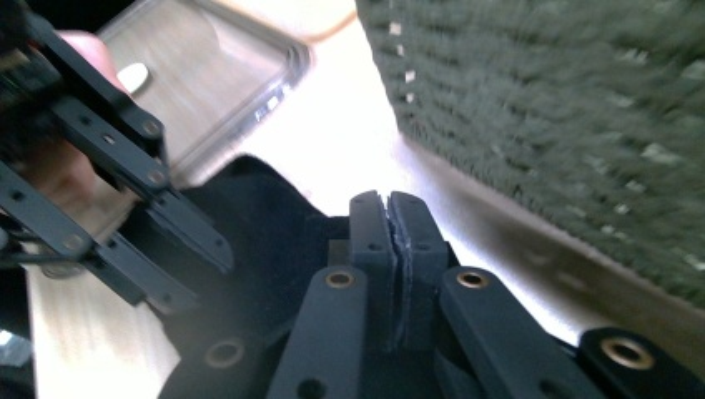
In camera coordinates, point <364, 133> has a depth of 17.6 centimeters.
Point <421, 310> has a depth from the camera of 8.0 centimeters.
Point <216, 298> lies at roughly 13.1 centimeters from the camera.
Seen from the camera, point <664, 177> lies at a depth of 7.6 centimeters.
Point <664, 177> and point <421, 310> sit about 5.9 centimeters from each other.
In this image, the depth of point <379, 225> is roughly 8.8 centimeters.
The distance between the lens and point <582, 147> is 8.8 centimeters.
